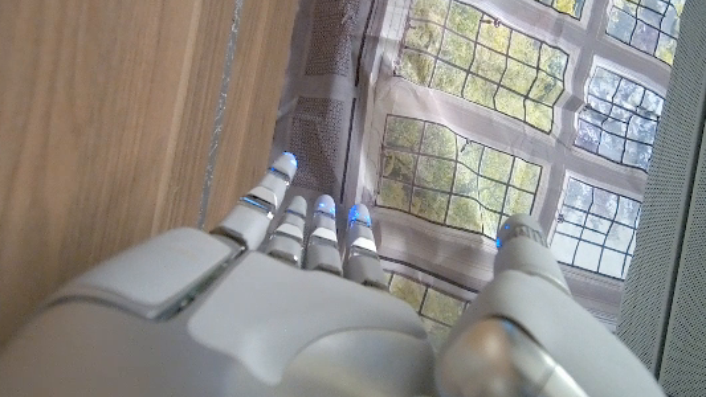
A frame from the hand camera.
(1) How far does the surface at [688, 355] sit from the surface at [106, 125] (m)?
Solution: The distance is about 1.734m.
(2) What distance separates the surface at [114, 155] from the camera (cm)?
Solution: Roughly 19.0cm from the viewpoint.
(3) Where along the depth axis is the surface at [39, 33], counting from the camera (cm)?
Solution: About 13.3cm.
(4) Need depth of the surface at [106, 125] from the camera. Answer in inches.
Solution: About 7.0in from the camera.
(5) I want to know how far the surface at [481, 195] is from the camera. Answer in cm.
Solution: Maybe 55.8cm.
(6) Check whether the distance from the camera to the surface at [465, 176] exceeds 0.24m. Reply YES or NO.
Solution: YES
